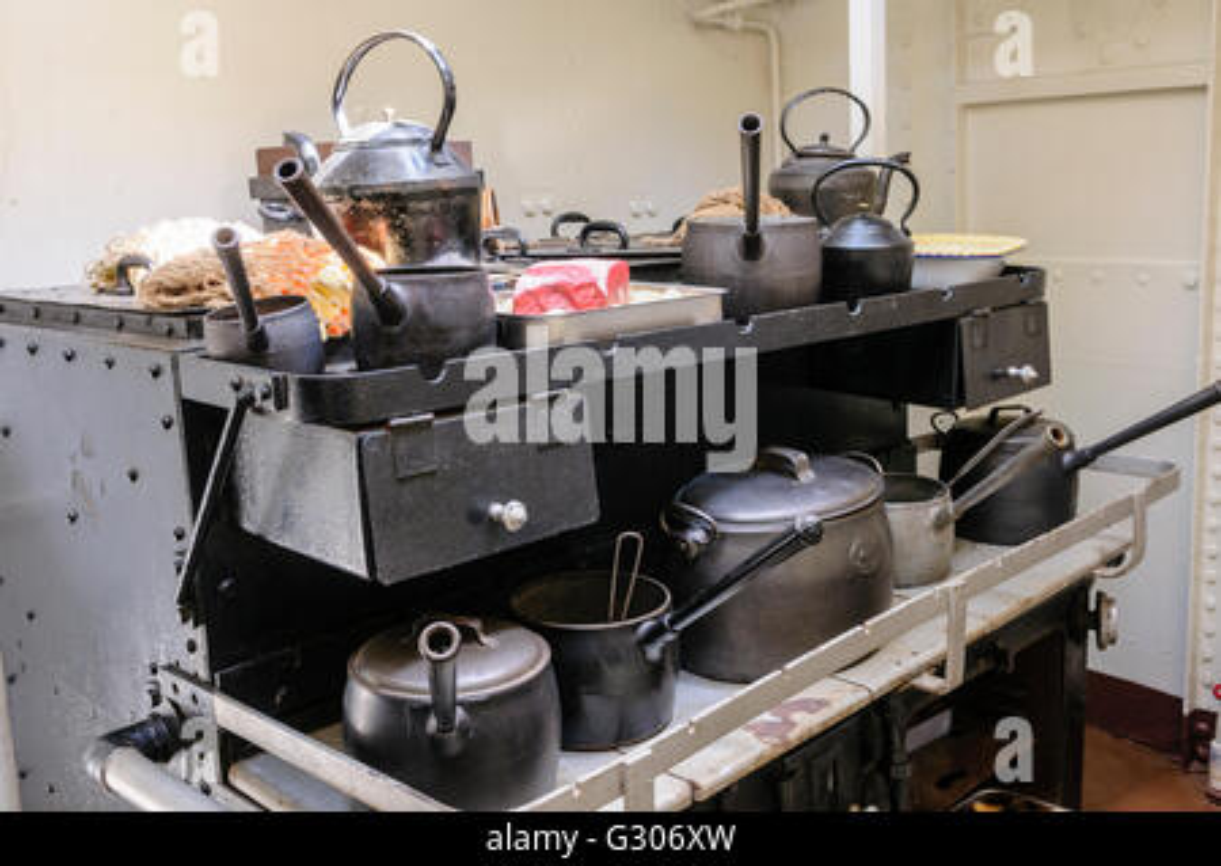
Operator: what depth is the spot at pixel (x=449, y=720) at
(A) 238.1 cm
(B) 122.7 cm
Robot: (A) 238.1 cm
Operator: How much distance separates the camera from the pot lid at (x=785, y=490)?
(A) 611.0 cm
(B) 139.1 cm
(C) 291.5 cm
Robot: (C) 291.5 cm
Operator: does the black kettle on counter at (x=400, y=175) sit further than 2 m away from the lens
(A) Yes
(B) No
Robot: (A) Yes
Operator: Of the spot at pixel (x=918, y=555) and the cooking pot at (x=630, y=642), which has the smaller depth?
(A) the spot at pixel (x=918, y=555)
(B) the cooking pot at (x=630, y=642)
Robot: (B) the cooking pot at (x=630, y=642)
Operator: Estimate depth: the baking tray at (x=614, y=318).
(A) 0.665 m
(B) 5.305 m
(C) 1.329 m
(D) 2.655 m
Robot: (D) 2.655 m
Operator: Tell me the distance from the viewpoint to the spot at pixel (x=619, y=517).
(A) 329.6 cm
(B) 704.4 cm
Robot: (A) 329.6 cm
